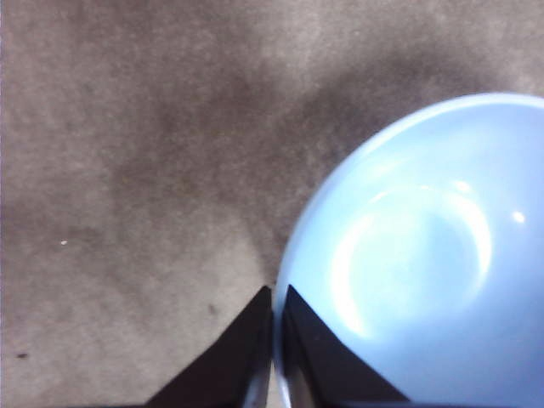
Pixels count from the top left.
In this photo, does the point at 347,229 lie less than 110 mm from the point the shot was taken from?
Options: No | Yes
No

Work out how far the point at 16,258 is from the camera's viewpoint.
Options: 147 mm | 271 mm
147 mm

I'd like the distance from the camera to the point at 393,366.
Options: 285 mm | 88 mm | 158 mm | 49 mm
158 mm

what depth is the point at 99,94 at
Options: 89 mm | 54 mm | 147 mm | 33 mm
147 mm

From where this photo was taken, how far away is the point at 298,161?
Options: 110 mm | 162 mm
162 mm

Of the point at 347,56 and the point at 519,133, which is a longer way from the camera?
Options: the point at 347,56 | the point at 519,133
the point at 347,56

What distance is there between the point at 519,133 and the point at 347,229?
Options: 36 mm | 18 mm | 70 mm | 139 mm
70 mm

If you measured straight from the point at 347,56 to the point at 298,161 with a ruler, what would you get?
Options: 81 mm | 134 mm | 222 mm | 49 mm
49 mm

